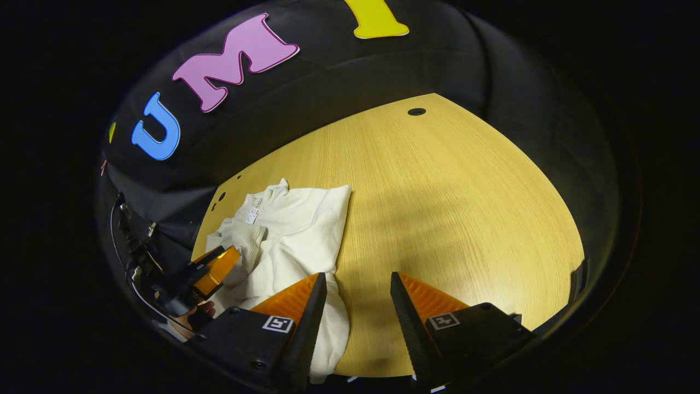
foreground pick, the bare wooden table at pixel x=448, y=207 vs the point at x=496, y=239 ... the point at x=496, y=239
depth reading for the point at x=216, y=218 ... 580 millimeters
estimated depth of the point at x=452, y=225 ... 226 millimeters
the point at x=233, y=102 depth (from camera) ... 365 millimeters
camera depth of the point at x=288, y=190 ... 455 millimeters
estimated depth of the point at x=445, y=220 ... 235 millimeters
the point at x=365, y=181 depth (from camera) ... 352 millimeters
